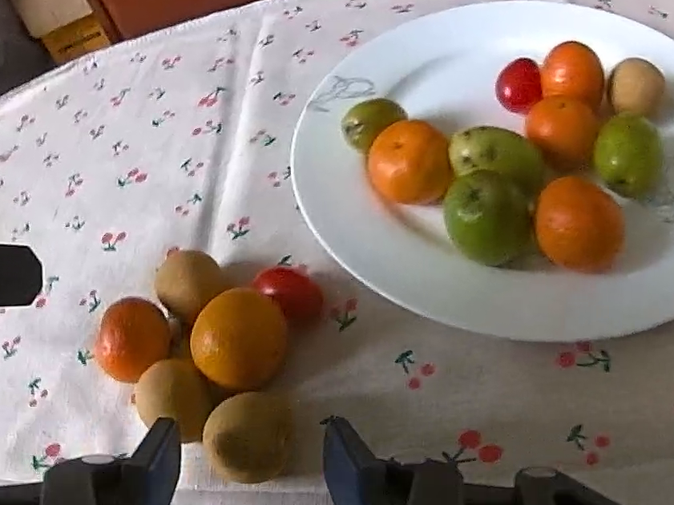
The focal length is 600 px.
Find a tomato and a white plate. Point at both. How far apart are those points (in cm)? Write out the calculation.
Tomato: at (289, 293), depth: about 20.5 cm
White plate: at (415, 43), depth: about 27.3 cm
Offset in the image plane: about 14.3 cm
Depth offset = 27.3 - 20.5 = 6.8 cm
Straight-line distance = sqrt(offset in the image plane^2 + depth offset^2) = sqrt(14.3^2 + 6.8^2) = 15.8 cm
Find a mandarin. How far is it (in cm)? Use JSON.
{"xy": [133, 338], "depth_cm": 20.7}
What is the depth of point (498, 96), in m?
0.233
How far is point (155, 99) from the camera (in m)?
0.346
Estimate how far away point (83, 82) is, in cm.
39.7
